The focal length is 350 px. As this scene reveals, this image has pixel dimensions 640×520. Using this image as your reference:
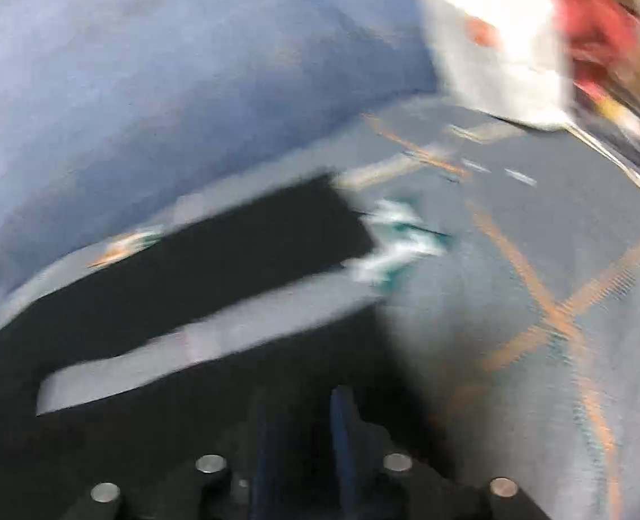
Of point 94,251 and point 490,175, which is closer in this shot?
point 490,175

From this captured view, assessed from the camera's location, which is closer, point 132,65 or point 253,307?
point 253,307

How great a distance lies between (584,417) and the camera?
0.147 meters

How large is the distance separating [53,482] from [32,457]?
0.041m

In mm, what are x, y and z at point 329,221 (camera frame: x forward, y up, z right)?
(275, 30, 7)

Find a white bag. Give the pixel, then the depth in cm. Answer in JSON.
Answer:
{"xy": [491, 38], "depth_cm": 30.0}

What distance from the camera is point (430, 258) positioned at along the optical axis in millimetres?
232

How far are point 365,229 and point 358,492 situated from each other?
0.212 metres

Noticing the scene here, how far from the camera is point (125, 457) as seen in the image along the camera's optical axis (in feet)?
0.553

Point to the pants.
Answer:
(16, 463)

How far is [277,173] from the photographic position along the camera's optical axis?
369 mm

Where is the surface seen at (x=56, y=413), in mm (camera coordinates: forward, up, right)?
(202, -118, -215)

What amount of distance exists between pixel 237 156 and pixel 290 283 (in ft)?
0.849

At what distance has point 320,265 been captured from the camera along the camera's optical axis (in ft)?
0.812

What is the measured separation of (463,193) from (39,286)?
0.505 meters

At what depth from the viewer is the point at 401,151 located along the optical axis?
0.331 meters

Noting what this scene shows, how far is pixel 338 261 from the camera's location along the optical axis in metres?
0.247

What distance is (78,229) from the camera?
396 mm
